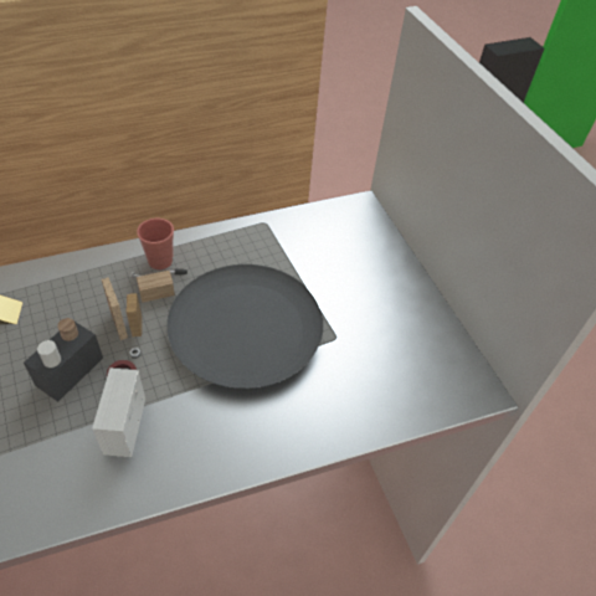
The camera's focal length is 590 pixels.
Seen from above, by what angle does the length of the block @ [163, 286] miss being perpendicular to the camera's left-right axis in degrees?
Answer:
67°
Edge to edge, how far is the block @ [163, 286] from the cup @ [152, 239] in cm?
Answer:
3 centimetres
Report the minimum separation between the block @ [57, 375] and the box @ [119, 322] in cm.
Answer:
4 centimetres
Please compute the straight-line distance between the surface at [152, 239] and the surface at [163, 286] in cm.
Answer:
12 centimetres
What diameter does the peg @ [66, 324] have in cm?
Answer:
3 centimetres
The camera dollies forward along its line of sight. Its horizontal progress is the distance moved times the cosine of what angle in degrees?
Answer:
49°
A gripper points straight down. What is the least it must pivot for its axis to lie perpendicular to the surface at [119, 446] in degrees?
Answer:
90°
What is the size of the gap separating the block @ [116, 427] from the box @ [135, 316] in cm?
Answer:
12 centimetres
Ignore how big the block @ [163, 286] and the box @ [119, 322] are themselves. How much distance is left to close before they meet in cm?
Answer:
5 centimetres
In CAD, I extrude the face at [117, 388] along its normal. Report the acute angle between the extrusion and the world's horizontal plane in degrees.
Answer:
90°
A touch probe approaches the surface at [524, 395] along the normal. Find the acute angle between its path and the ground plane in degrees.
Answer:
0°
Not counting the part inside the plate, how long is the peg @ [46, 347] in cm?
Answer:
3 centimetres
